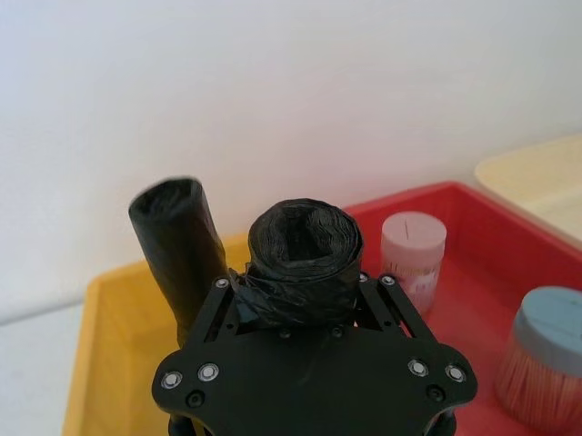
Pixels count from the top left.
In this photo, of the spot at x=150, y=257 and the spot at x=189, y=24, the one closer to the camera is the spot at x=150, y=257.
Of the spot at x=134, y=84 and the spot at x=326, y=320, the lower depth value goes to the spot at x=326, y=320.
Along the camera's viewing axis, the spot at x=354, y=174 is 401 millimeters out.
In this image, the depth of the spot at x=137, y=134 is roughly 300 millimeters.
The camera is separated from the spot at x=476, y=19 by 370 millimeters.
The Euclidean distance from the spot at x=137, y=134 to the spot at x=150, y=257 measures 145 millimeters.
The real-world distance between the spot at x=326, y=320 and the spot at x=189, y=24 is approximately 257 millimeters.
